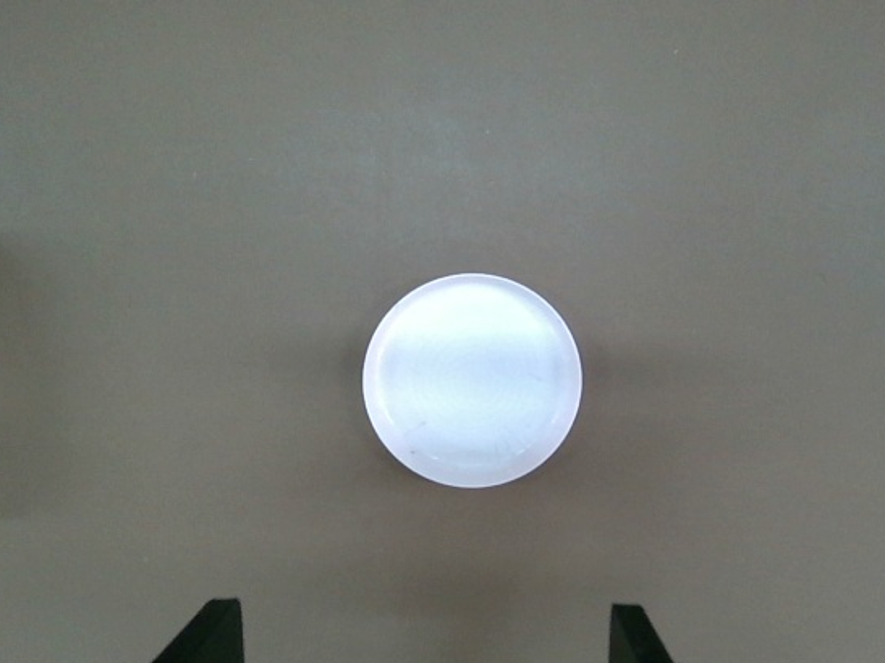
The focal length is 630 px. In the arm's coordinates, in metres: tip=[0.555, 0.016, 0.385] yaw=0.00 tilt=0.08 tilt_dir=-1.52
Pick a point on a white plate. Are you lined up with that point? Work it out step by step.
White plate: at (471, 380)
Going straight down, the gripper lands at: (454, 375)
Gap right in the image ~ 0.015 m
Gap up in the image ~ -0.005 m
Image right, in the arm's axes = (cos(yaw), sin(yaw)) = (cos(0.00), sin(0.00)) = (1.000, 0.000)
Image up, in the arm's axes = (-sin(yaw), cos(yaw)) = (0.000, 1.000)
Move = gap right * image right + gap up * image up = 0.015 * (1.000, 0.000) + (-0.005) * (0.000, 1.000) = (0.015, -0.005) m
Goal = tip + move = (0.555, 0.016) + (0.015, -0.005) = (0.570, 0.011) m
Distance to move = sqrt(0.015**2 + (-0.005)**2) = 0.016 m
Lined up (within 0.02 m)? 0.016 < 0.02, so yes
